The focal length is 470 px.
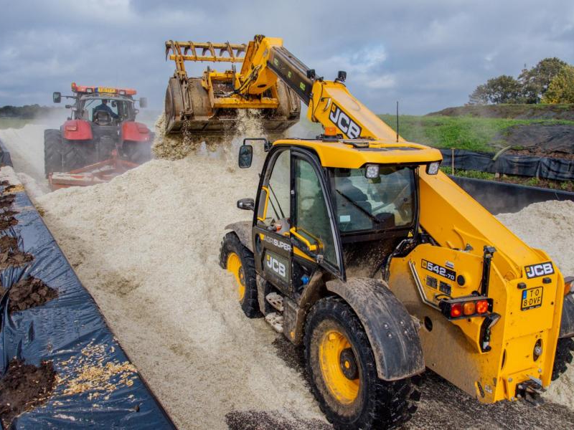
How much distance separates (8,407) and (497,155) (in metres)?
9.33

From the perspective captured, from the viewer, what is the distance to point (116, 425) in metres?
2.32

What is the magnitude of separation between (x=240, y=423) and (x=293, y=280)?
1.11m

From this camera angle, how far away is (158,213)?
6.86 metres

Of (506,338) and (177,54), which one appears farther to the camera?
(177,54)

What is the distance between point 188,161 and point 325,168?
5.16 m

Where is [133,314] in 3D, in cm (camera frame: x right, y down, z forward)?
(-157, 102, 472)

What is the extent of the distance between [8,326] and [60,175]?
7634mm

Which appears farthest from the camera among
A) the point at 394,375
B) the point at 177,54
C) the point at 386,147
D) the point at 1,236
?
the point at 177,54

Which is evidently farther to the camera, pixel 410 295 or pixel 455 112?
pixel 455 112

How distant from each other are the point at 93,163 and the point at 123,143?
978 millimetres

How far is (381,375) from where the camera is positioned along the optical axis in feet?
8.76

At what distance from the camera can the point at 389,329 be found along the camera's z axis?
9.12 ft

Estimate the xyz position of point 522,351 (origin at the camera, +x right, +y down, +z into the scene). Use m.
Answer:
(1.43, 0.83, 2.85)

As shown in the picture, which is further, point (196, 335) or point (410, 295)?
point (196, 335)

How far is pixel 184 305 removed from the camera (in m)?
4.85

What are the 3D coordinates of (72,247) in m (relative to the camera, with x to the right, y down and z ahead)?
(-2.92, 0.44, 6.28)

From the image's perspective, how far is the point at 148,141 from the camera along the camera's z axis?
38.3 feet

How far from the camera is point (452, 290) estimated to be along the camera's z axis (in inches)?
122

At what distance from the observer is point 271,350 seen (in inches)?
162

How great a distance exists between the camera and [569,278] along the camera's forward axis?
3.13 meters

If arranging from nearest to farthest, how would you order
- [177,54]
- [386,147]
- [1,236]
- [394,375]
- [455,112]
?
[394,375] → [386,147] → [1,236] → [177,54] → [455,112]

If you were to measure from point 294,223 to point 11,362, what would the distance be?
211 centimetres
